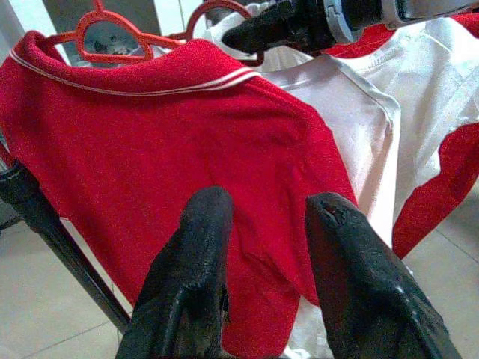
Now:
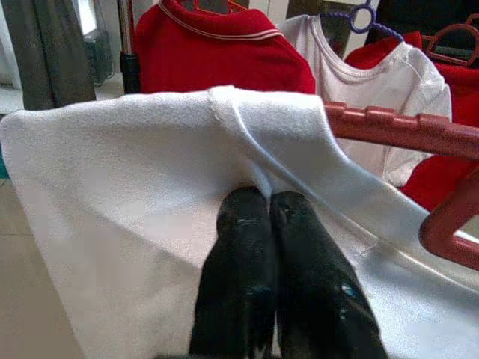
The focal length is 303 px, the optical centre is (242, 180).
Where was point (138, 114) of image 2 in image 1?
out of view
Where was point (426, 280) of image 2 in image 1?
out of view
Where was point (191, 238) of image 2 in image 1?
out of view
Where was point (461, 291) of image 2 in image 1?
out of view
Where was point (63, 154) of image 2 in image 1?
out of view
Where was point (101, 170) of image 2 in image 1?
out of view
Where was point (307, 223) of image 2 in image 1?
on the gripper
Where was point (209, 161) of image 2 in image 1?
out of view
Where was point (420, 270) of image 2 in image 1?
out of view
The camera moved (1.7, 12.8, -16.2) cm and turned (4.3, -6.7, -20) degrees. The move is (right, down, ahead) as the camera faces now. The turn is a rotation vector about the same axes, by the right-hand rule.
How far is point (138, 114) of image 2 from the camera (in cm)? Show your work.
In image 1: out of view, so can't triangulate
Depth ≈ 8.2 cm
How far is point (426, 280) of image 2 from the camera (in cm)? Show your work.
In image 1: out of view, so can't triangulate
Depth ≈ 10.7 cm
